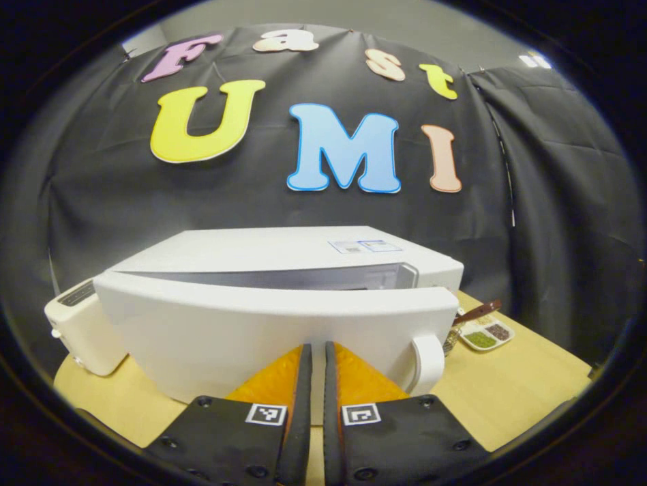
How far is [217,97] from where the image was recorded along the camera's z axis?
1.474ft

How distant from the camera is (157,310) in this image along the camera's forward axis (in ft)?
0.385

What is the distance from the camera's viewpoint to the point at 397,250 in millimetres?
282

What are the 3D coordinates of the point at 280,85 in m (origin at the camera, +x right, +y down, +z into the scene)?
(-0.130, -0.556, 0.499)

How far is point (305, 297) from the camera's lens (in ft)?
0.456

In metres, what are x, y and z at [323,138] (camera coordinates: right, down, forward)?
(0.001, -0.345, 0.571)

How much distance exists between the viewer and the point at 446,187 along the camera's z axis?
0.697 metres

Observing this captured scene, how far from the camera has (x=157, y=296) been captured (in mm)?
117

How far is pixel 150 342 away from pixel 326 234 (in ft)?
1.063

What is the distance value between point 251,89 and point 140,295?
0.672 m

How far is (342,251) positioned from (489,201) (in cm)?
90.7

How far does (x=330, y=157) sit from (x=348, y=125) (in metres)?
0.141

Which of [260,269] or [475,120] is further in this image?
[475,120]

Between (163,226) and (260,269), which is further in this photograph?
(163,226)

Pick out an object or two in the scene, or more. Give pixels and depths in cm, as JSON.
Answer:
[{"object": "microwave door", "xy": [266, 325], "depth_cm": 12.4}]

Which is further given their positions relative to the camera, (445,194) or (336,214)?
(445,194)

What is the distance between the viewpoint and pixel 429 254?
265mm

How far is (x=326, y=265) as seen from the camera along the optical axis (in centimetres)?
22.0
